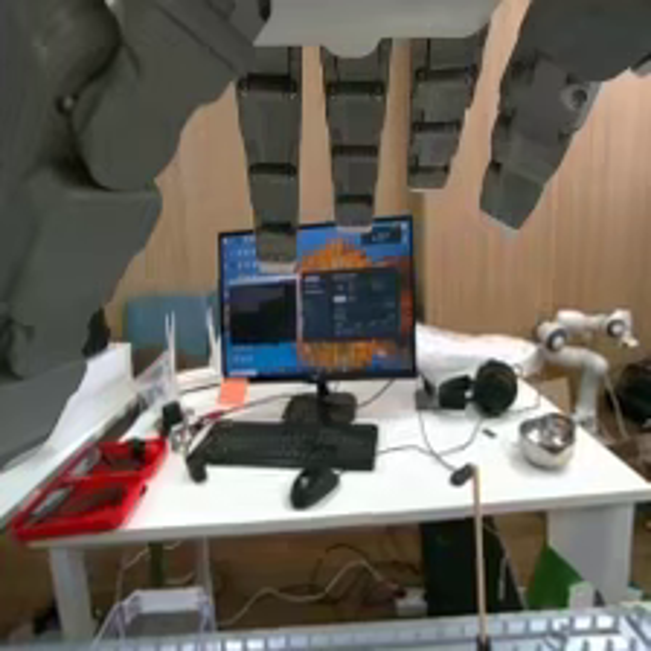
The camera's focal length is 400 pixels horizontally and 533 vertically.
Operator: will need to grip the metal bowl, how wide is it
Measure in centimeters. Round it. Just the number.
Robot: 11
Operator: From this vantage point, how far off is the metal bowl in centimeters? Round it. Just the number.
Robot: 82
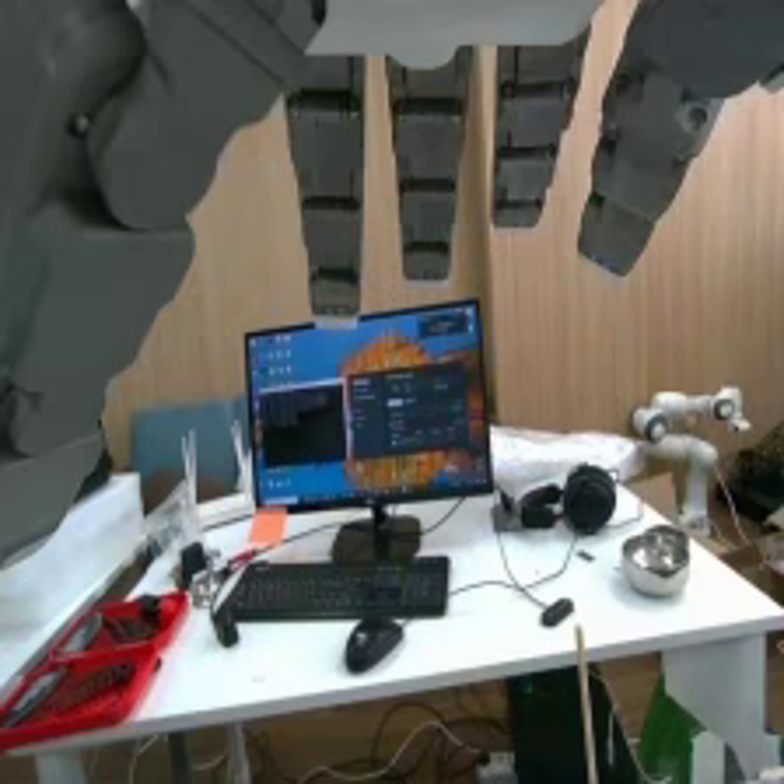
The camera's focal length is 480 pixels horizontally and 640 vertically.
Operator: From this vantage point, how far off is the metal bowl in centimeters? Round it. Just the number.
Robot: 82
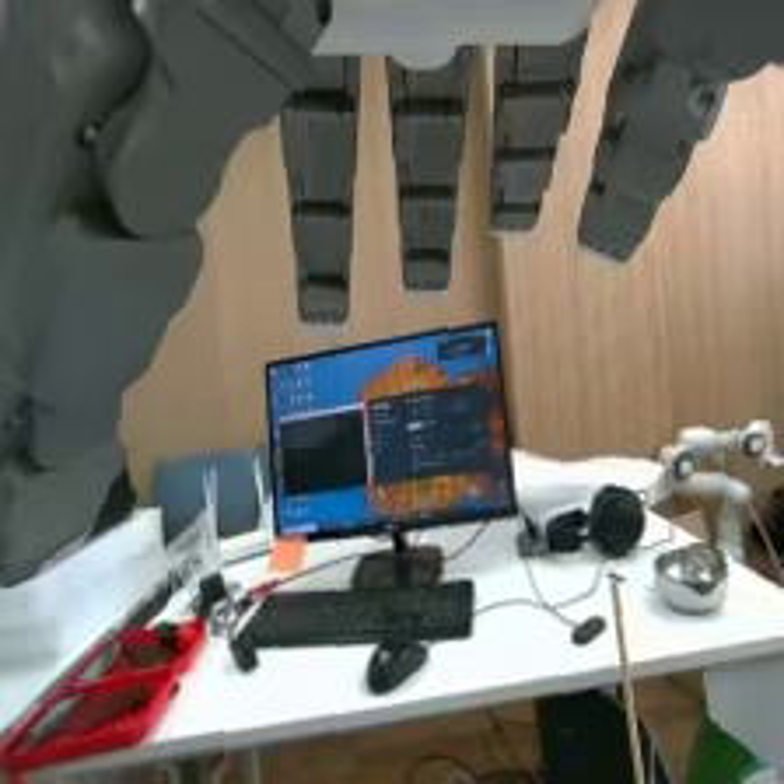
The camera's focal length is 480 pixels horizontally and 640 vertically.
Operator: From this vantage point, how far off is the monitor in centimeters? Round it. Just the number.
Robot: 107
